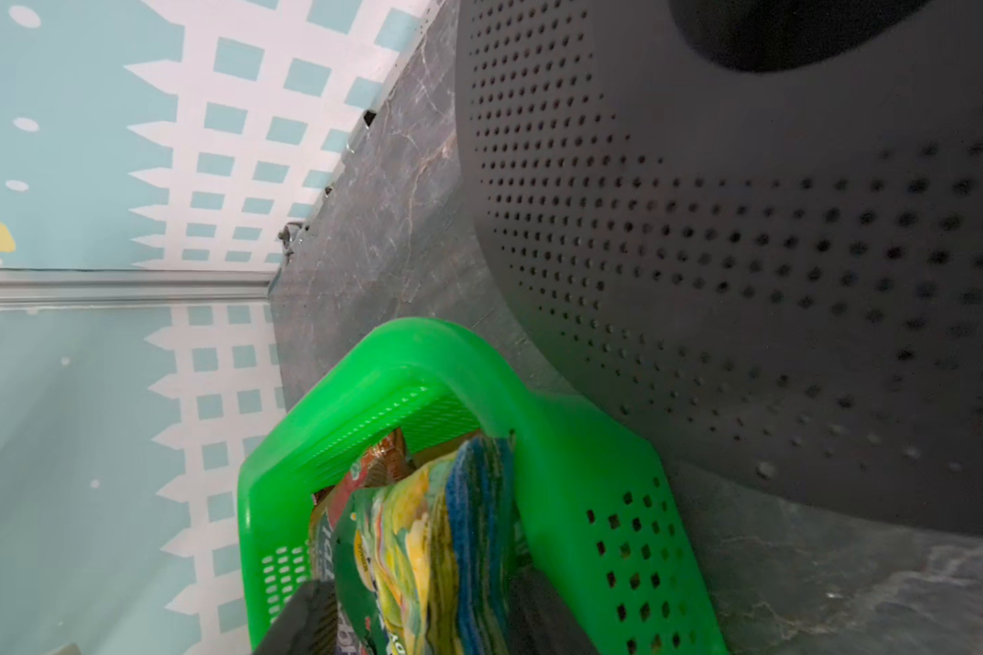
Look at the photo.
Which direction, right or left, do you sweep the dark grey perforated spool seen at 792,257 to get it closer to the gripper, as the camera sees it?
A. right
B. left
B
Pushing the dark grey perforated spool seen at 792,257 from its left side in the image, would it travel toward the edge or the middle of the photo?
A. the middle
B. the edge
B
